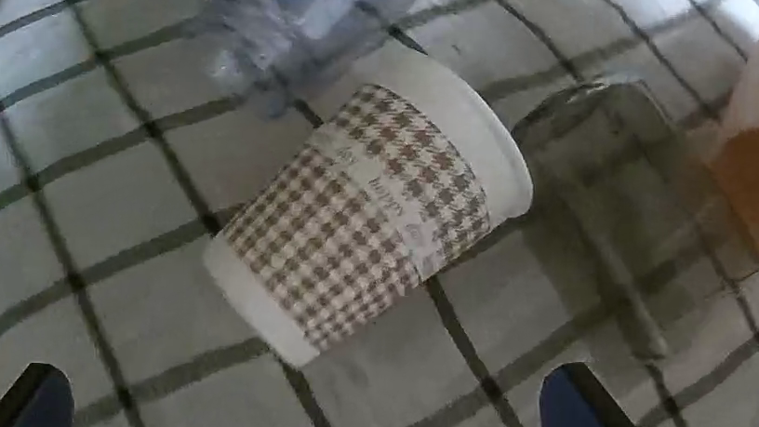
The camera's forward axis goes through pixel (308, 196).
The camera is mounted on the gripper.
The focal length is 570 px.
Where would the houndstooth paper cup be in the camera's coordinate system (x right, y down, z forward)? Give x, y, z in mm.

[17, 1, 163]

